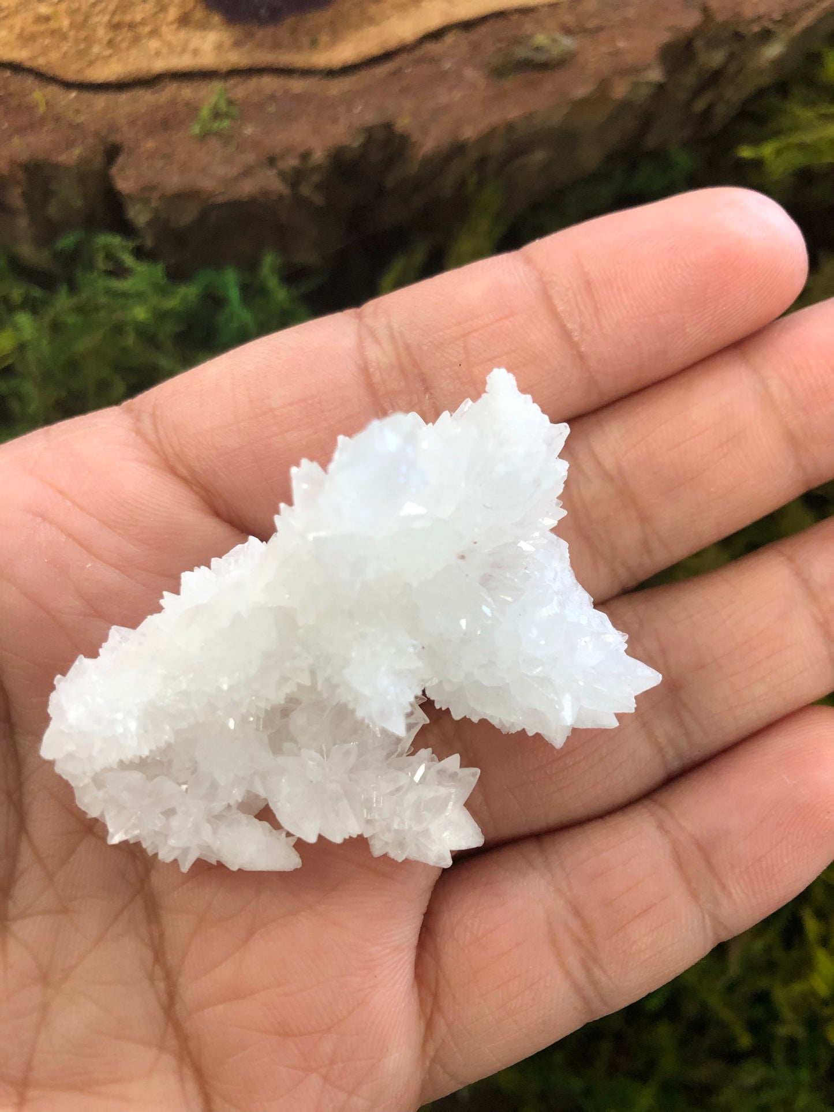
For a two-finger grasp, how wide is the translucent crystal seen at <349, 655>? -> around 0.038 meters
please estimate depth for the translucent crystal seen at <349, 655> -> around 0.142 meters
